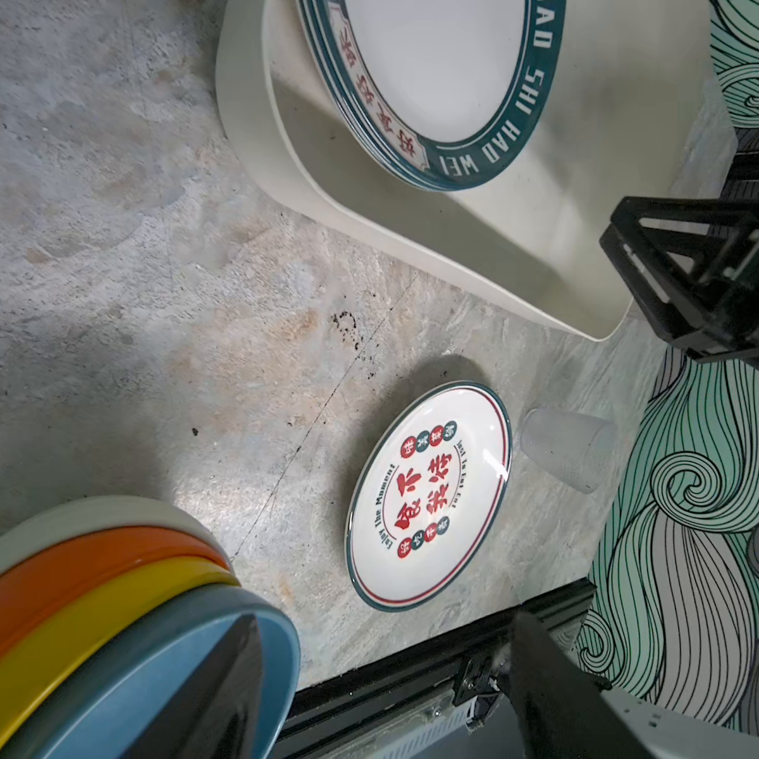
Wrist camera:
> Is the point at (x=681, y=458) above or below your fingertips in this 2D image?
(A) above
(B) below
A
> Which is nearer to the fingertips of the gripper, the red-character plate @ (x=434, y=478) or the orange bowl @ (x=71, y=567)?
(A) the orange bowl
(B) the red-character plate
A
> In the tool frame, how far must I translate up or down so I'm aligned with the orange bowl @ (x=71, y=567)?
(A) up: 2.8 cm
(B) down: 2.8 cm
B
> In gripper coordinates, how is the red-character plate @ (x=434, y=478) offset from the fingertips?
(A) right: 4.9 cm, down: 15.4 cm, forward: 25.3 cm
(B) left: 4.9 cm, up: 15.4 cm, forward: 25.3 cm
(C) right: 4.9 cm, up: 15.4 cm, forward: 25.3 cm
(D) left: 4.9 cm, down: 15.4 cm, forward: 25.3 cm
A
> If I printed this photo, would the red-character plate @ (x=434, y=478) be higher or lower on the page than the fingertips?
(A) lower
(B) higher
B
